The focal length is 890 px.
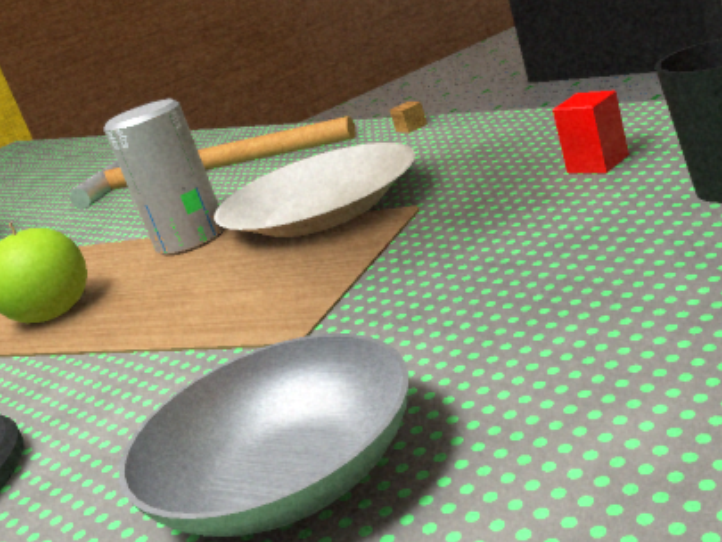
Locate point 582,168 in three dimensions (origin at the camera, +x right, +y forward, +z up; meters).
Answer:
(0.165, 0.656, 0.076)

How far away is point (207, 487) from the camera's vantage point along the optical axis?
42.5cm

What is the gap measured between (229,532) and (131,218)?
0.63 meters

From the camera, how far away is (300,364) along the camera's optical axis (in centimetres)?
46.8

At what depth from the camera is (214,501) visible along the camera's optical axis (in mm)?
414

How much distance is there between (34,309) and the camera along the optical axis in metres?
0.69

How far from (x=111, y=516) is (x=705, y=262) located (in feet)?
1.10

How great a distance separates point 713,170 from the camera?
20.93 inches

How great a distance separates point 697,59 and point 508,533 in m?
0.35

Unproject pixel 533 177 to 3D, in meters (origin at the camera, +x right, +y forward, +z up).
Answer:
(0.134, 0.684, 0.073)

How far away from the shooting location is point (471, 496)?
367mm

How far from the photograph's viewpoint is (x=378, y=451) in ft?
1.21

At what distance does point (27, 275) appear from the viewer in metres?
0.68

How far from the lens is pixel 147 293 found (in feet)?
2.32

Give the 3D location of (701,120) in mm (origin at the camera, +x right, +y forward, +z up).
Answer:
(201, 517, 89)
